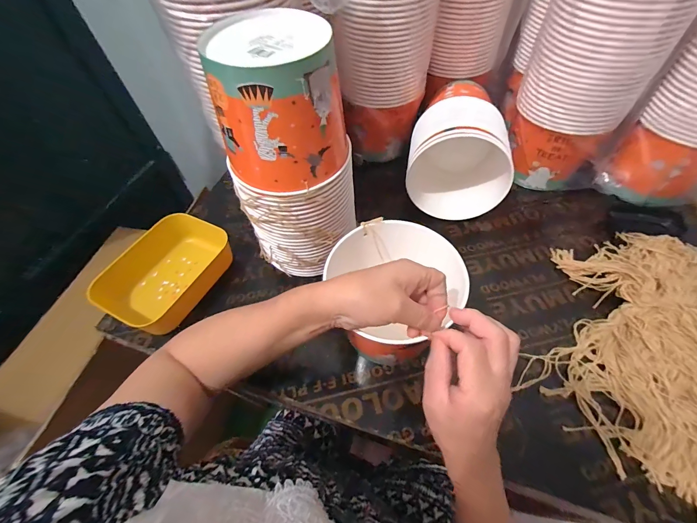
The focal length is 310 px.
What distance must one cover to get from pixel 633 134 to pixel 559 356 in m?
0.403

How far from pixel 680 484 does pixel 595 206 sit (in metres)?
0.444

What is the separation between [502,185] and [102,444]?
1.903 feet

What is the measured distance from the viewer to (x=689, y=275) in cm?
43.5

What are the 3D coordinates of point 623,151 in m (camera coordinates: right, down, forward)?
(0.479, -0.192, 0.540)

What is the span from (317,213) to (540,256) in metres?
0.386

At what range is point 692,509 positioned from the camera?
0.324 m

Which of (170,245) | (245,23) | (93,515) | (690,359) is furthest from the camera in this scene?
(170,245)

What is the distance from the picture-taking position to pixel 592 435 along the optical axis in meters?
0.368

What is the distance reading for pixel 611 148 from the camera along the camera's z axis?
551mm

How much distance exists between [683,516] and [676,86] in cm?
55.5

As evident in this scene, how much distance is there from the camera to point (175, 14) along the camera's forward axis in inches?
14.37

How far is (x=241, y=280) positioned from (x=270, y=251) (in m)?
0.087

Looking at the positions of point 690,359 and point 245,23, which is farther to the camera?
point 690,359

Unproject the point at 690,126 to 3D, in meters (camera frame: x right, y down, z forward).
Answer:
(0.502, -0.198, 0.455)

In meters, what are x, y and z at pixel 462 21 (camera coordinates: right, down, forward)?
(0.200, -0.421, 0.544)

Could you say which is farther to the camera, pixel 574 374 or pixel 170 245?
pixel 170 245

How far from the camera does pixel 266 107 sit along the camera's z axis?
297 millimetres

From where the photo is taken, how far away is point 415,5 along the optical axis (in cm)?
46.0

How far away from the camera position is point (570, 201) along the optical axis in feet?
1.978

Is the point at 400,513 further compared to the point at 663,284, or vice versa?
the point at 400,513

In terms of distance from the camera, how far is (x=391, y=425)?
15.39 inches

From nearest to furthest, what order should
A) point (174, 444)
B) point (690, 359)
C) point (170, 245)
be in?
point (174, 444), point (690, 359), point (170, 245)
